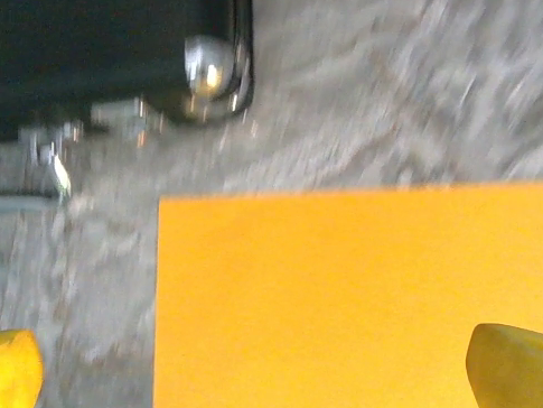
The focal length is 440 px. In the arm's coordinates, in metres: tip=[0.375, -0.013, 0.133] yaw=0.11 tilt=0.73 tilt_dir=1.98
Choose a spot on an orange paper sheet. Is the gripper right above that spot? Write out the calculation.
Orange paper sheet: at (319, 316)
Where the gripper would land: (318, 318)
Error right in the image ≈ 0.001 m
Error up in the image ≈ 0.001 m
Image right, in the arm's axes = (cos(yaw), sin(yaw)) = (cos(0.11), sin(0.11)) = (0.994, 0.110)
Image up, in the arm's axes = (-sin(yaw), cos(yaw)) = (-0.110, 0.994)
Move = error right × image right + error up × image up = 0.001 × (0.994, 0.110) + 0.001 × (-0.110, 0.994) = (0.001, 0.001) m
Goal = tip + move = (0.375, -0.013) + (0.001, 0.001) = (0.376, -0.012) m
Length of the move = √(0.001² + 0.001²) = 0.001 m
Lined up (within 0.02 m)? 0.001 < 0.02, so yes
